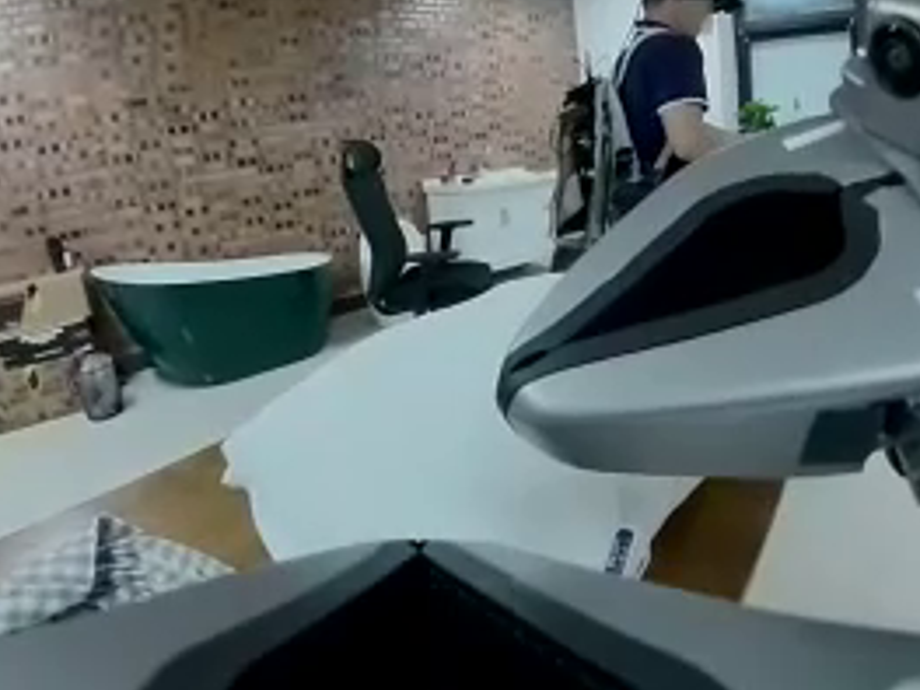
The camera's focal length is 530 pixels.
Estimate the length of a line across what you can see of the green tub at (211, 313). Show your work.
Actual size ≈ 112.0 cm
Edge pixels: (119, 327), (328, 315)
Apparent size = sqrt((328 - 119)^2 + (327 - 315)^2) = 209 px
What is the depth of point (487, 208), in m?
4.046
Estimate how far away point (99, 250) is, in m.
2.707
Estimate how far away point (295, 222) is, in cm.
341.4
